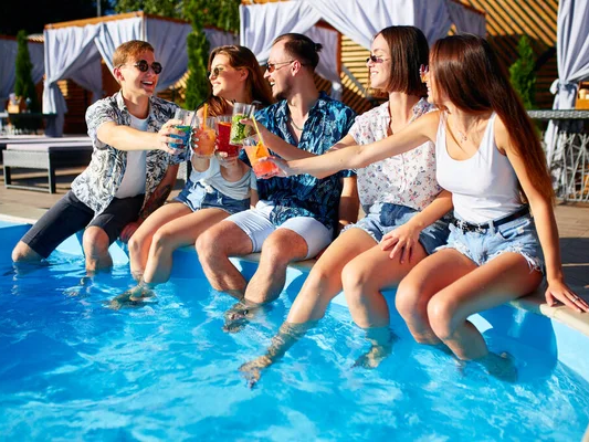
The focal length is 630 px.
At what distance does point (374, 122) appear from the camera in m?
3.24

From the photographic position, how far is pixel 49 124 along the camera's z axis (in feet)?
52.2

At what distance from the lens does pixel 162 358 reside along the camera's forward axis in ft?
9.65

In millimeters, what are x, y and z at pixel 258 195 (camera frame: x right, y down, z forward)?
(-219, -156, 3785)

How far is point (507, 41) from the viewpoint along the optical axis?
14.2 meters

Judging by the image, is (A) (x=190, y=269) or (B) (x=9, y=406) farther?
(A) (x=190, y=269)

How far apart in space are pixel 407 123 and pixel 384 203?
1.38ft

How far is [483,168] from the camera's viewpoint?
2.60 m

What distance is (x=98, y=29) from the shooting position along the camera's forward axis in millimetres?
14762

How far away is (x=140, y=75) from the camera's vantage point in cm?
384

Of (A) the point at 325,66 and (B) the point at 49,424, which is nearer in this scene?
(B) the point at 49,424

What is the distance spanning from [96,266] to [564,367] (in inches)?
112

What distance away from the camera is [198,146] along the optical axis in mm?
3067

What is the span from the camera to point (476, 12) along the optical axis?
12.2 metres

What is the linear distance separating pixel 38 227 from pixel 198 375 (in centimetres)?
196

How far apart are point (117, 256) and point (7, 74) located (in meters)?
16.5

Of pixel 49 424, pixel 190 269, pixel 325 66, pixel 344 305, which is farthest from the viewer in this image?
pixel 325 66

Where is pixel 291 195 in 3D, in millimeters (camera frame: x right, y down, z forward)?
(-19, -149, 3622)

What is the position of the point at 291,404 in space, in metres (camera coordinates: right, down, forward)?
(-0.01, 0.74, 2.53)

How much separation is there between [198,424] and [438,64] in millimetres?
1715

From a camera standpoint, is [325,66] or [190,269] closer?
[190,269]

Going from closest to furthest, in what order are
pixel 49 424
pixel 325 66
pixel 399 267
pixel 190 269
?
1. pixel 49 424
2. pixel 399 267
3. pixel 190 269
4. pixel 325 66

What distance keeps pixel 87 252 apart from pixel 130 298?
0.54 metres
